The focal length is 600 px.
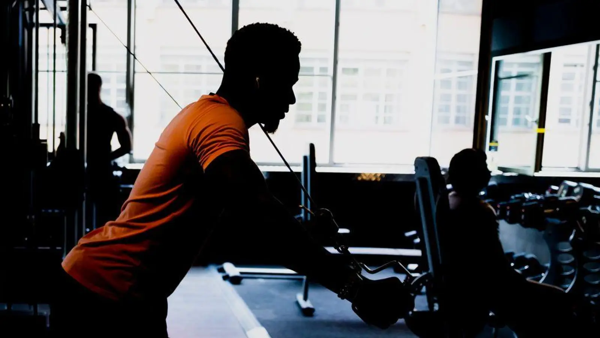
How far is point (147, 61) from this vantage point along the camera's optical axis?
228 inches

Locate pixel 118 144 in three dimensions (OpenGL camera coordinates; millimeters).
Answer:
(-1804, 240, -5945)

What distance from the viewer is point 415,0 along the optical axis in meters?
6.11

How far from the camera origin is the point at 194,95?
19.3 feet

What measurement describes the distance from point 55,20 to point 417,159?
1846 millimetres

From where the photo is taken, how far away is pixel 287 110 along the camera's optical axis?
1.26 metres

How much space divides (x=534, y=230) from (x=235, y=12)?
332 cm

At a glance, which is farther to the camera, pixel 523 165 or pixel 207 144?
pixel 523 165

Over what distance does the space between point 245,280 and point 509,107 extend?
2709mm

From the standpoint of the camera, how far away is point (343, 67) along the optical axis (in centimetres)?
607

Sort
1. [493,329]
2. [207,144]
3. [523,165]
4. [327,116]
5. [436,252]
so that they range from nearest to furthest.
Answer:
[207,144], [436,252], [493,329], [523,165], [327,116]

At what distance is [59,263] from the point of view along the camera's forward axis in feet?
8.27

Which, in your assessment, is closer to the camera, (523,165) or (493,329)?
(493,329)

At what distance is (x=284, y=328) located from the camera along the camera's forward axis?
373cm

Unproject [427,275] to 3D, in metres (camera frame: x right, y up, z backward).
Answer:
(0.57, -0.47, -2.66)

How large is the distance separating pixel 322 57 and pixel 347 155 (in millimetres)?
1020

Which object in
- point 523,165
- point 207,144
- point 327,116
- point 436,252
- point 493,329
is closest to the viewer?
point 207,144

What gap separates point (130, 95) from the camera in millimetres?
5652

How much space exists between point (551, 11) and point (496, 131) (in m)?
1.22

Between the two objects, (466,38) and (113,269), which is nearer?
(113,269)

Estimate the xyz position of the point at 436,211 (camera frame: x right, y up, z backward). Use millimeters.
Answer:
(588, -183, -2580)

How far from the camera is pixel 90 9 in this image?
296cm

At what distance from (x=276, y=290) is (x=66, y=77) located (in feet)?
8.39
